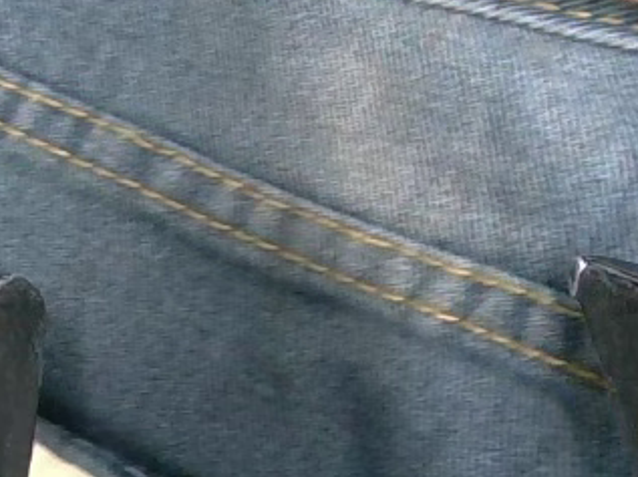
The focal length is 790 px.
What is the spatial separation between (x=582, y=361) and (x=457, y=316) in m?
0.016

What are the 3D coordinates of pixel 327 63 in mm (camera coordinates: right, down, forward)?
(1, -24, 109)

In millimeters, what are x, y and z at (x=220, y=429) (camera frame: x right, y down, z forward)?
(-13, 25, 104)

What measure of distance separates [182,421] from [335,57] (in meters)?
0.054

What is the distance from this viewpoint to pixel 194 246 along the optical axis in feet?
0.352

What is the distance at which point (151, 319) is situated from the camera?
4.22 inches

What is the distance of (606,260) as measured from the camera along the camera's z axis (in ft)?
0.297

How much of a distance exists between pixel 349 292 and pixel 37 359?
1.58 inches

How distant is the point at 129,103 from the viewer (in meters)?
0.108

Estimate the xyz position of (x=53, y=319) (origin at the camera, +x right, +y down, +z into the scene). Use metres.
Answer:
(-0.037, 0.011, 0.106)

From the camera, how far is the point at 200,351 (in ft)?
0.348

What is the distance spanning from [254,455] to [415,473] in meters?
0.021

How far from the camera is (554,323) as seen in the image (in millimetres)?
102

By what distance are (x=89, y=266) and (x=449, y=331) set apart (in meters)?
0.049

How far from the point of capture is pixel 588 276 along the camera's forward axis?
91mm

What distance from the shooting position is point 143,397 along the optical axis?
107 millimetres

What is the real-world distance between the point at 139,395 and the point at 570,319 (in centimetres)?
5.7

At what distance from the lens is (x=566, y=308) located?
10.2 centimetres
